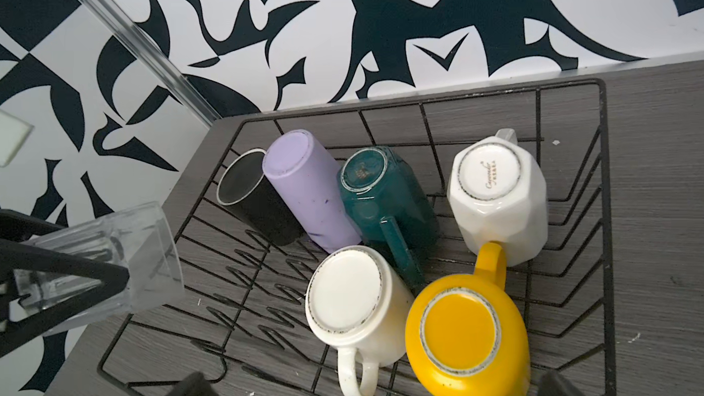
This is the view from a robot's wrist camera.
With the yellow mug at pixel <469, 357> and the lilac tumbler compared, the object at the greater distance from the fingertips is the lilac tumbler.
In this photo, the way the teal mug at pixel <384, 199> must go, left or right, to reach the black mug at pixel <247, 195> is left.
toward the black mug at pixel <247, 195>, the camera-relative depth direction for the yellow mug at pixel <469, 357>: farther
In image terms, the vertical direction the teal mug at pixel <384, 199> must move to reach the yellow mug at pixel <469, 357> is down.
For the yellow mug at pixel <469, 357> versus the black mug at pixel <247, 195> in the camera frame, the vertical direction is down.
